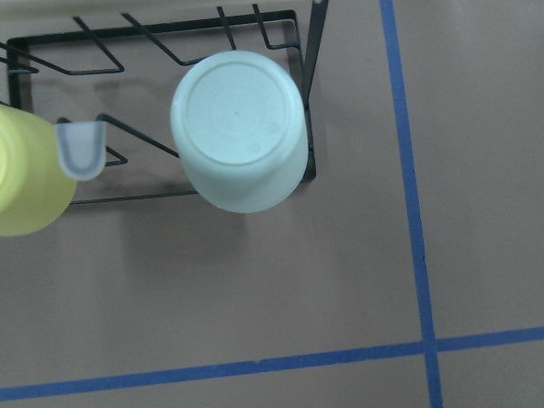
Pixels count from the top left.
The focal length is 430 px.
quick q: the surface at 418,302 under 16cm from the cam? nope
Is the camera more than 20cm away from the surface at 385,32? yep
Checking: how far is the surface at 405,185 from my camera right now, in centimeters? 33.7cm
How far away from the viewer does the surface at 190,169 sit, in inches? 7.5in
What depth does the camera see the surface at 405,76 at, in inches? 13.3in
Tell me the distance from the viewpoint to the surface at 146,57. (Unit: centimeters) 34.2cm
